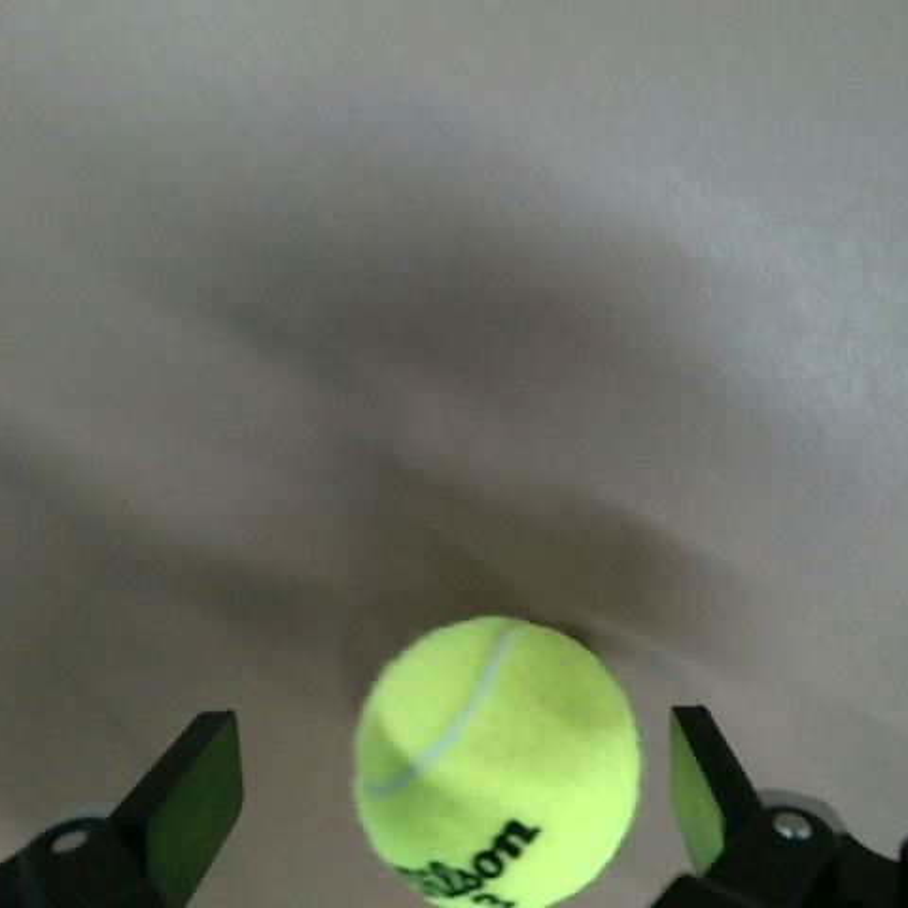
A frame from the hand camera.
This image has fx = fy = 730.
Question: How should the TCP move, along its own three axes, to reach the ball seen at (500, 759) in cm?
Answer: Right by 1.0 centimetres / down by 0.4 centimetres / back by 0.9 centimetres.

